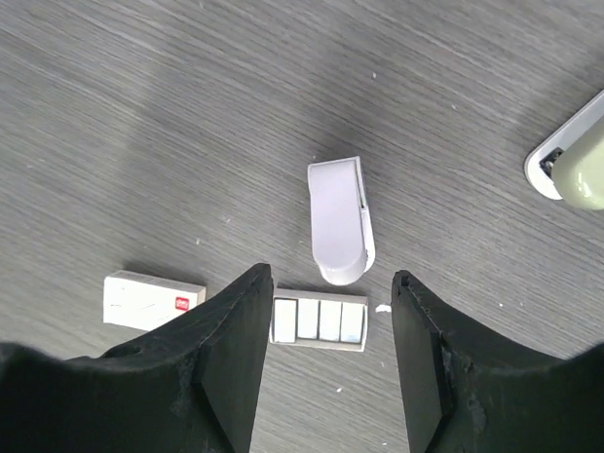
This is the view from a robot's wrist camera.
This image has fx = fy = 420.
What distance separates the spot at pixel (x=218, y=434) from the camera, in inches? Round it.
3 in
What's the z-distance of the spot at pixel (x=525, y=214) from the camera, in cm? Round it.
22 cm
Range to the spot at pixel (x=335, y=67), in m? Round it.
0.22 m
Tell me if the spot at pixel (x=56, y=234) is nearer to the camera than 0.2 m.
no
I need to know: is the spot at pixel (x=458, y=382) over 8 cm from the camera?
no
